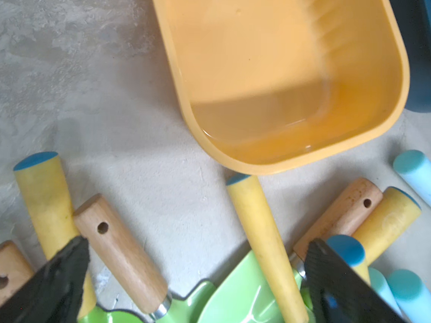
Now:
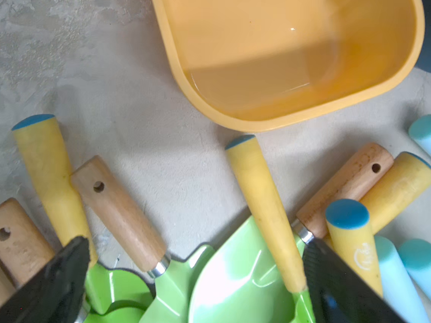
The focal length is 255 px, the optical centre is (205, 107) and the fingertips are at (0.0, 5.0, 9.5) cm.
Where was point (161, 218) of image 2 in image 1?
[162, 255]
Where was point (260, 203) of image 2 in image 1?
[261, 239]
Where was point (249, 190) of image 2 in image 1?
[250, 227]
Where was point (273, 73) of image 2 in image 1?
[270, 109]
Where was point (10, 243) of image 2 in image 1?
[7, 292]
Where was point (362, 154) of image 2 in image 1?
[354, 189]
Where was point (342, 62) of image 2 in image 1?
[333, 100]
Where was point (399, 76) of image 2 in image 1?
[389, 122]
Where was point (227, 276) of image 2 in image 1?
[227, 314]
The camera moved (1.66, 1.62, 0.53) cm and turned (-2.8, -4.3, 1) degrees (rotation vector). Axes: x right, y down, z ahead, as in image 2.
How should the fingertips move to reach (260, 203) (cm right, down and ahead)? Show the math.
In image 1: (261, 239)
Lens distortion: small
With the camera's turn undone = (261, 239) rotated by (2.8, 4.3, -1) degrees = (282, 225)
Parallax in x = 282 - 260 = 22 px
Pixels from centre = 282 - 205 = 77 px
Depth = (focal length * move right - pixels from centre * move ahead) / parallax = (255 * 1.66 - 77 * 0.53) / 22 = (423.3 - 40.81) / 22 = 382.49 / 22 = 17.4 cm
Right of the camera ≈ 3.7 cm
Down from the camera ≈ 6.1 cm
Offset = (right, down, depth) - fingertips = (3.7, 6.1, 17.4) - (0.0, 5.0, 9.5) = (3.7, 1.1, 7.9) cm
Would closing now pinch that exact spot? no
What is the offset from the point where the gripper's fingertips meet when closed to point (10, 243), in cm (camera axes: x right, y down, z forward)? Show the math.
In image 1: (7, 292)
Lens distortion: small
With the camera's turn undone = (7, 292) rotated by (2.8, 4.3, -1) degrees = (45, 268)
Parallax in x = 45 - 10 = 35 px
Pixels from centre = 45 - 205 = -160 px
Depth = (focal length * move right - pixels from centre * move ahead) / parallax = (255 * 1.66 - (-160) * 0.53) / 35 = (423.3 - (-84.8)) / 35 = 508.1 / 35 = 14.5 cm
Right of the camera ≈ -11.2 cm
Down from the camera ≈ 7.3 cm
Offset = (right, down, depth) - fingertips = (-11.2, 7.3, 14.5) - (0.0, 5.0, 9.5) = (-11.2, 2.3, 5.0) cm
Would closing now pinch that exact spot? no
